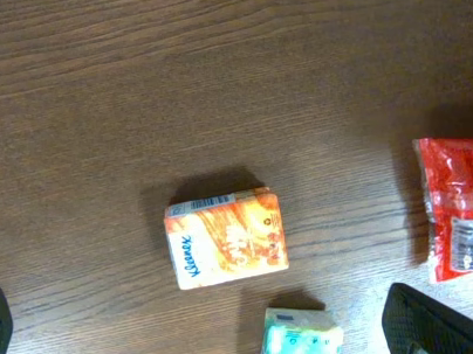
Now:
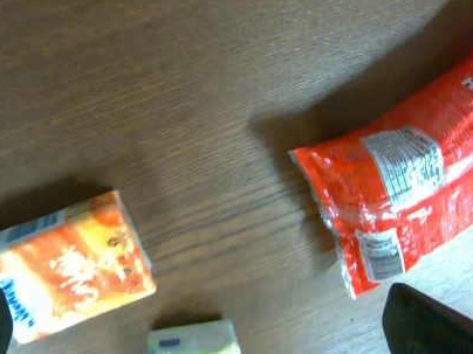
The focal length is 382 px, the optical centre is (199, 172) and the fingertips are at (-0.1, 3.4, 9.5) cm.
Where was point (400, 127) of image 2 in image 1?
out of view
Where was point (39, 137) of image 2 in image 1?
[222, 139]
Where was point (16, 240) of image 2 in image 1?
[200, 208]
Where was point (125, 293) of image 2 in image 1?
[267, 264]
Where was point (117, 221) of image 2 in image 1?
[273, 206]
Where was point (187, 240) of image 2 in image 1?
[311, 236]
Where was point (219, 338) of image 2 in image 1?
[326, 321]
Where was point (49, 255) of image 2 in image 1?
[221, 223]
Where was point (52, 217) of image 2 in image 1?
[223, 197]
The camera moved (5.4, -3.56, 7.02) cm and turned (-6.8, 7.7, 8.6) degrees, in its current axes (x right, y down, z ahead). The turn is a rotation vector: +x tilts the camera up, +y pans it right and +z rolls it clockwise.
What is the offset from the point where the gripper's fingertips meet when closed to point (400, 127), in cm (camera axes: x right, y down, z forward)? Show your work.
Match in image 1: out of view, so can't triangulate
Depth by eye ≈ 19.3 cm
Right of the camera = (x - centre x) × depth / focal length = (400 - 199) × 19.3 / 382 = 10.2 cm
Down from the camera = (y - centre y) × depth / focal length = (127 - 172) × 19.3 / 382 = -2.3 cm
Offset = (right, down, depth) - fingertips = (10.2, -2.3, 19.3) - (-0.1, 3.4, 9.5) = (10.3, -5.7, 9.8) cm
Between the fingers? no
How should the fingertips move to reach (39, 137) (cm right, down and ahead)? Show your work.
Match in image 1: (222, 139)
Lens distortion: small
Corrected for the turn = (222, 139) rotated by (6.8, -7.7, -8.6) degrees = (162, 93)
Disparity in x = 162 - 39 = 123 px
Pixels from centre = 162 - 199 = -37 px
Depth = (focal length × move right - pixels from centre × move ahead) / disparity = (382 × 5.4 - (-37) × 7.02) / 123 = (2062.8 - (-259.74)) / 123 = 2322.54 / 123 = 18.9 cm
Right of the camera = (x - centre x) × depth / focal length = (39 - 199) × 18.9 / 382 = -7.9 cm
Down from the camera = (y - centre y) × depth / focal length = (137 - 172) × 18.9 / 382 = -1.7 cm
Offset = (right, down, depth) - fingertips = (-7.9, -1.7, 18.9) - (-0.1, 3.4, 9.5) = (-7.8, -5.1, 9.4) cm
Between the fingers? no
